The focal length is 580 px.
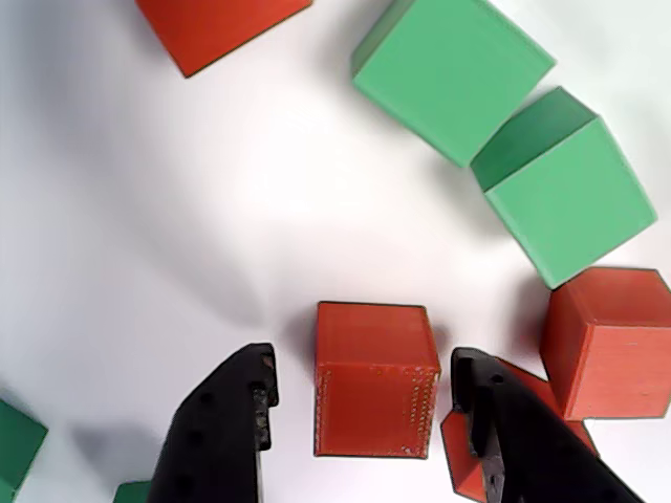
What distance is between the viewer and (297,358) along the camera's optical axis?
11.6cm

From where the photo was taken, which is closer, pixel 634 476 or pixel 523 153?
pixel 523 153

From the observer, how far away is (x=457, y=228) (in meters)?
0.11

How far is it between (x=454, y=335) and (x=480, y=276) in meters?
0.01

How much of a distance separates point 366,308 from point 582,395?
0.04 metres

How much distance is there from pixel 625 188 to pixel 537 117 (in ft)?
0.07

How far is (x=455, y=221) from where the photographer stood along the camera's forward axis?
105mm

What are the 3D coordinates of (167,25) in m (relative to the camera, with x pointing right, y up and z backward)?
(-0.031, 0.033, -0.074)

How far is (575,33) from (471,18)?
28 millimetres

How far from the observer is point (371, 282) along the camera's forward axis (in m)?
0.11

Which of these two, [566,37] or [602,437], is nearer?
[566,37]

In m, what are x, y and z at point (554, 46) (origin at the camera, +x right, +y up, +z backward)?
(0.031, 0.036, -0.092)

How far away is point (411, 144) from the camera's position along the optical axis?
0.10 metres

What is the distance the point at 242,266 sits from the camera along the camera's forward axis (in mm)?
107

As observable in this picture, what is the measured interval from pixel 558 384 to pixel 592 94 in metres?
0.06

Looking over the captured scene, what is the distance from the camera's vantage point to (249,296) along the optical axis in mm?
110

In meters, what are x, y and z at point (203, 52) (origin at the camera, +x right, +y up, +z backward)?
(-0.026, 0.029, -0.077)

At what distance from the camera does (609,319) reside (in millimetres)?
95

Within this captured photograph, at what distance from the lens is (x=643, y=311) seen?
9.8 centimetres

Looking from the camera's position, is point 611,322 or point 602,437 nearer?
point 611,322
